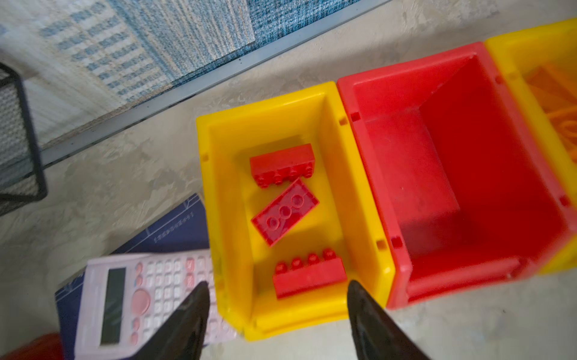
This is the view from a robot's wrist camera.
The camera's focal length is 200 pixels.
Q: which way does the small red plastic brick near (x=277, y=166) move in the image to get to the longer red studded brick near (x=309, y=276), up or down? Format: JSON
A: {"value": "down"}
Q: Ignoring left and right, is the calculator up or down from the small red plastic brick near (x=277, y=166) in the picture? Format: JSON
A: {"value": "down"}
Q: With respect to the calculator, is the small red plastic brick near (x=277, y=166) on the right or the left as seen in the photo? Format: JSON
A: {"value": "right"}
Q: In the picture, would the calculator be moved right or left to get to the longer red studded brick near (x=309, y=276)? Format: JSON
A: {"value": "right"}
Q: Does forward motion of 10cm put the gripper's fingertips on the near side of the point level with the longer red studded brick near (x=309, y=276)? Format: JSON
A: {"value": false}
